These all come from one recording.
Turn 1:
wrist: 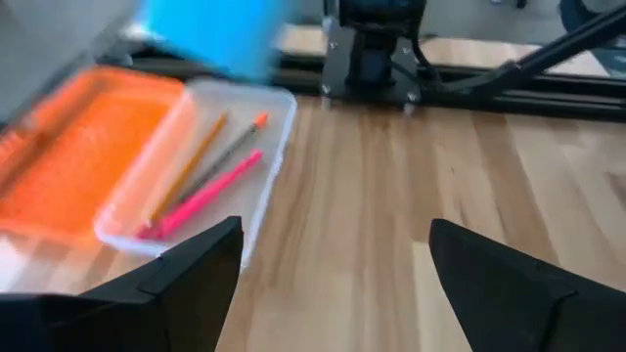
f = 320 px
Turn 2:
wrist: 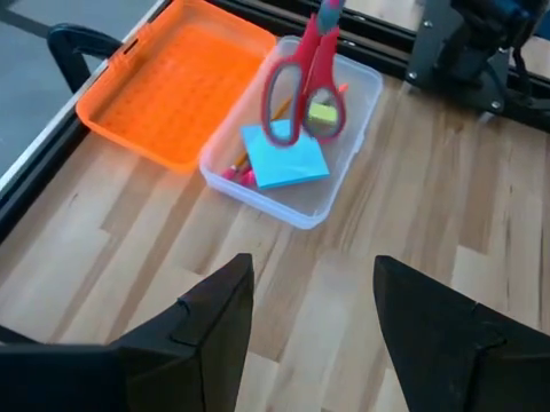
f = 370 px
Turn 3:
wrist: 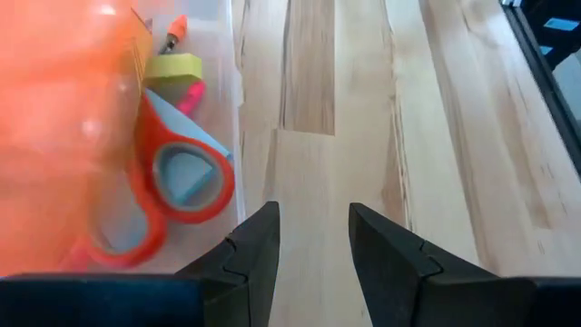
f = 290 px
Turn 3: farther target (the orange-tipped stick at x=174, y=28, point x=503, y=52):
point x=503, y=52
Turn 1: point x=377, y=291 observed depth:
27 cm
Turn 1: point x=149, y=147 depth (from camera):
32 cm
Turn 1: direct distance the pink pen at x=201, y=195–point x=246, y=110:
14 cm
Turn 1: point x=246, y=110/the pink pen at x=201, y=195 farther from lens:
point x=246, y=110
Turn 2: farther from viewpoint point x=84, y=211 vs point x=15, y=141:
point x=15, y=141
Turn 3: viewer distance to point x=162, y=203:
13 cm
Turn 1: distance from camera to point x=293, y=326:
25 cm
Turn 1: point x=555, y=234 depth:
30 cm
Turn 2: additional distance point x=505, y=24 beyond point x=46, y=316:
5 cm
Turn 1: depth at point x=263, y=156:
36 cm
